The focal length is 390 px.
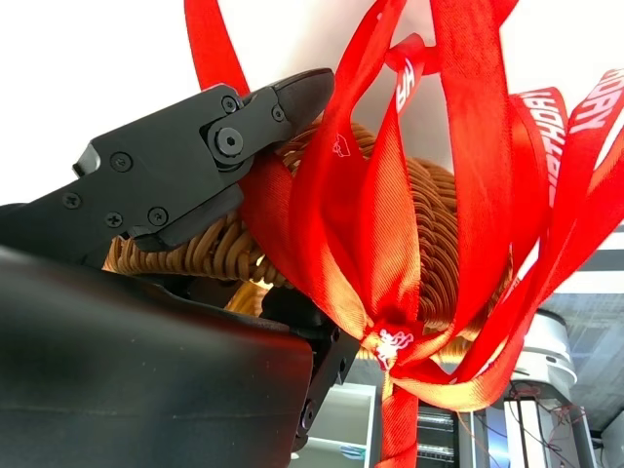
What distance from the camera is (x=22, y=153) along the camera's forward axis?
0.988 ft

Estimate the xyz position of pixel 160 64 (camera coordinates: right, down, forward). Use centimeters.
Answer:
(-8.9, -9.9, 22.0)

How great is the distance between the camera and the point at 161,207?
7.2cm

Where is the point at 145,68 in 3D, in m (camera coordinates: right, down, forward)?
(-0.099, -0.098, 0.223)

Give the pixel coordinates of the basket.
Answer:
[439, 223]

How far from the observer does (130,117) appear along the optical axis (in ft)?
0.835

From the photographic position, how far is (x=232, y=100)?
0.276 ft

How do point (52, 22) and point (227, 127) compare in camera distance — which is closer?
point (227, 127)

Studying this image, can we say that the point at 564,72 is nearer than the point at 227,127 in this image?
No

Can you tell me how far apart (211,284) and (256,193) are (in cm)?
3.2

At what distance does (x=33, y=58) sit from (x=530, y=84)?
0.283 m

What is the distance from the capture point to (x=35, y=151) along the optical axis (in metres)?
0.297

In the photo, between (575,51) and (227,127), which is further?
(575,51)

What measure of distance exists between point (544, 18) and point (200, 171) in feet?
0.584

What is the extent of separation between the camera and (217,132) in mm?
79

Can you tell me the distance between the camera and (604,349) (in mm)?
1525

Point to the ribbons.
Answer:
[467, 146]

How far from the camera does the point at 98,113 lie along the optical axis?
10.09 inches
